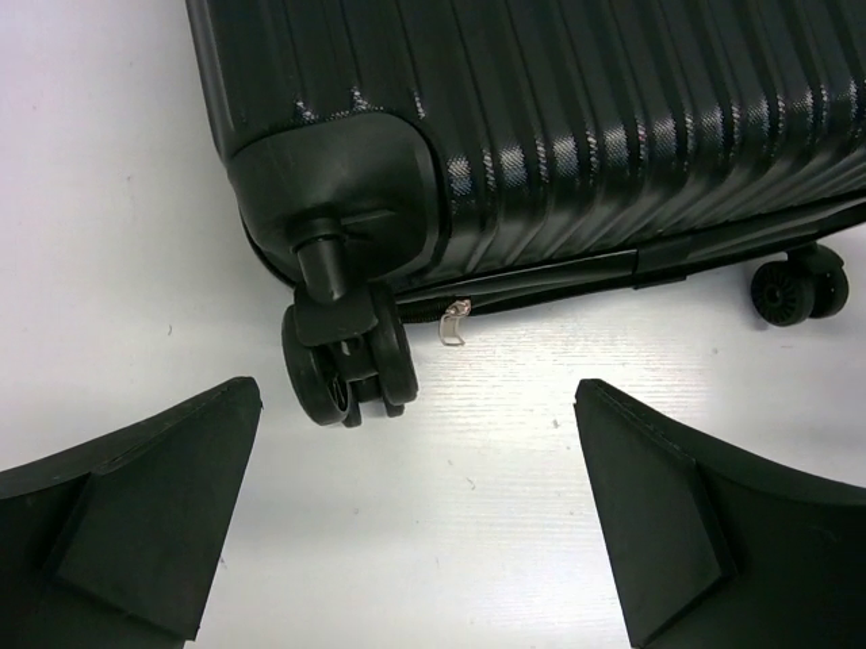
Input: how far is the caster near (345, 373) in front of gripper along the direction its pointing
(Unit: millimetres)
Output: about 45 mm
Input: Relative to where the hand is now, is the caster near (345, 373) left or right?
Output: left
